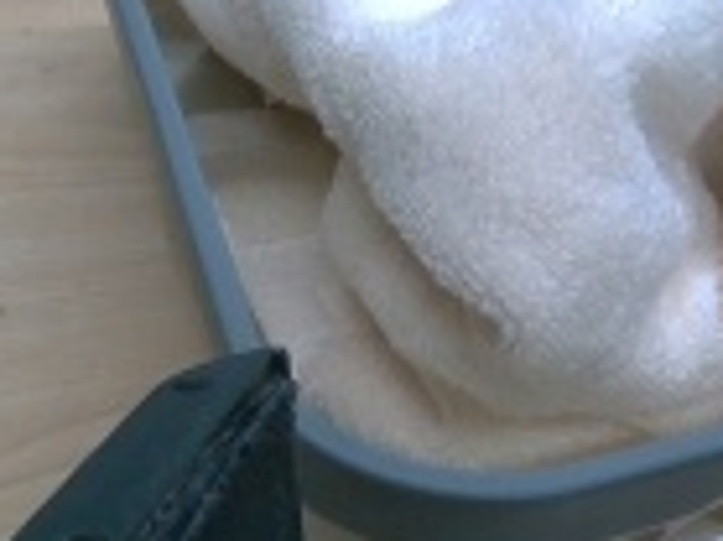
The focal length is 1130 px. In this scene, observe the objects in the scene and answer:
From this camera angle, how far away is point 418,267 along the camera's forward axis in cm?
22.0

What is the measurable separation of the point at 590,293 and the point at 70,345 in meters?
0.139

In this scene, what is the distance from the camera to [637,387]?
200 mm

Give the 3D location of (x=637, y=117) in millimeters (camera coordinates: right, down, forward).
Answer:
(47, -26, 191)

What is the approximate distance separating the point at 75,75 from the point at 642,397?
8.56 inches

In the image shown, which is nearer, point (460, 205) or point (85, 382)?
point (460, 205)

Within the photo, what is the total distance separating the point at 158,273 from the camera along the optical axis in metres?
0.296

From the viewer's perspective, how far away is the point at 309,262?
285mm

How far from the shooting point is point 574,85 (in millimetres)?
186

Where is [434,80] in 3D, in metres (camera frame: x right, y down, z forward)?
(0.013, -0.032, 0.197)

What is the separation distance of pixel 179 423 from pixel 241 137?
0.240 m

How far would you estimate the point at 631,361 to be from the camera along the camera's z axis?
7.77 inches

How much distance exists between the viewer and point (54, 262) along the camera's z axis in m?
0.297

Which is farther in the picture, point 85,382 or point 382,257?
point 85,382

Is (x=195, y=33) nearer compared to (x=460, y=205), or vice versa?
(x=460, y=205)

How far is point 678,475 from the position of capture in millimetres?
148

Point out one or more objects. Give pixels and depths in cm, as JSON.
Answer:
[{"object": "crumpled cream terry towel", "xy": [605, 148], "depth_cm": 18.6}]

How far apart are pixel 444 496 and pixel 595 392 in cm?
6.4
